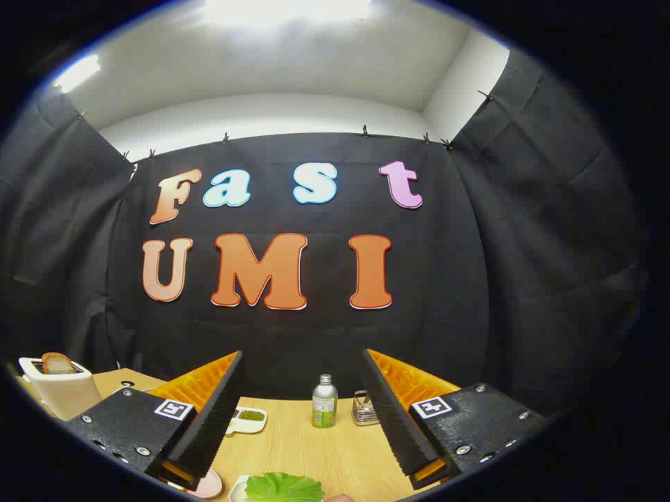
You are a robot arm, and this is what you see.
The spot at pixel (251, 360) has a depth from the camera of 0.722 metres.
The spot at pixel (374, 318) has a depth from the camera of 0.822 metres.
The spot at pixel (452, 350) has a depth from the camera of 0.778 metres.
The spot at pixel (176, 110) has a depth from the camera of 1.431 metres.
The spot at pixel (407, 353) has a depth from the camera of 0.785 metres.
